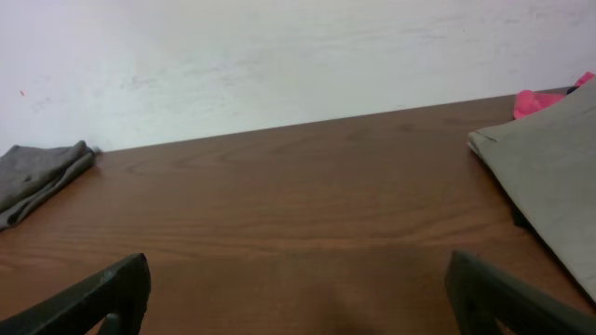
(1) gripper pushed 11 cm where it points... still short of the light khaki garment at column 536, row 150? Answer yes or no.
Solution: Yes
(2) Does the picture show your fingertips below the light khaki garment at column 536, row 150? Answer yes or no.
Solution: Yes
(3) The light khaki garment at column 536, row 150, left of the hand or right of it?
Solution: right
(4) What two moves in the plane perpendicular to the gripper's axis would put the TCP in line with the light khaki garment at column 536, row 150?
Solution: Right: 27.2 cm, down: 5.3 cm
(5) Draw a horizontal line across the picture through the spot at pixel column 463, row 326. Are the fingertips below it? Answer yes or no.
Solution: No
